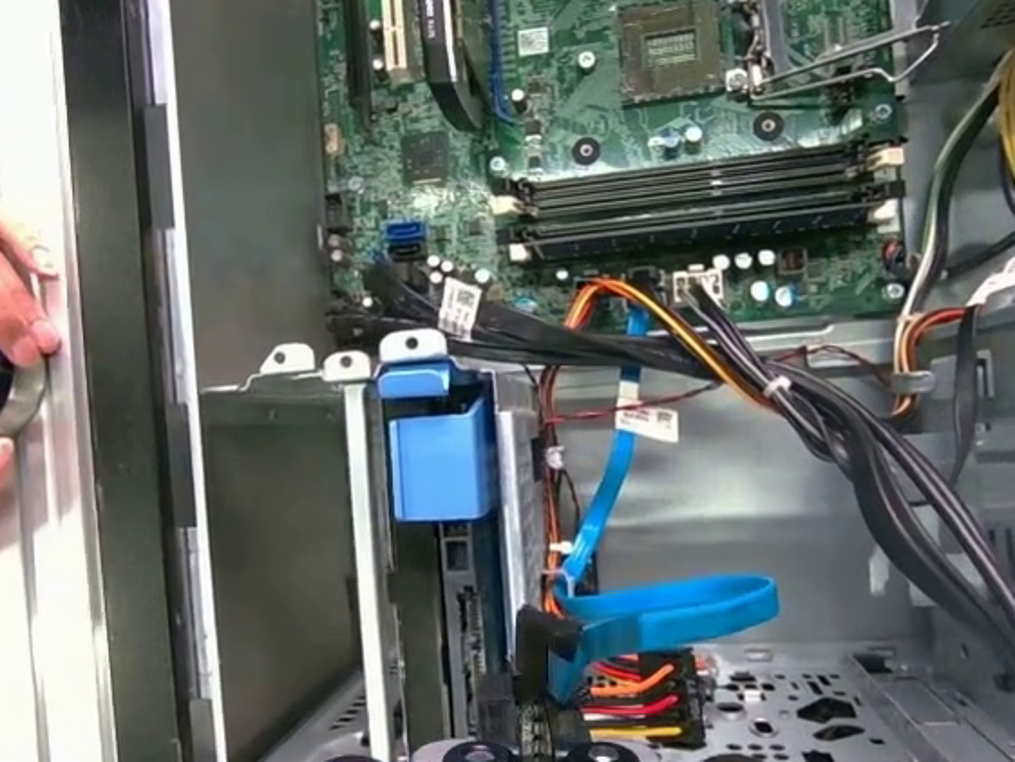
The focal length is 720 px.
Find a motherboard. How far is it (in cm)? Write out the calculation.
Position in the image: (529, 142)
Edges: (324, 154), (900, 154)
Size in the image = 900 - 324 = 576 px
Real size ≈ 24.3 cm
Depth = focal length × real size / size in the image = 720 × 24.3 / 576 = 30.4 cm
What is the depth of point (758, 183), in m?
0.294
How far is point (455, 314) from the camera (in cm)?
25.5
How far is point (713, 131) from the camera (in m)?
0.303
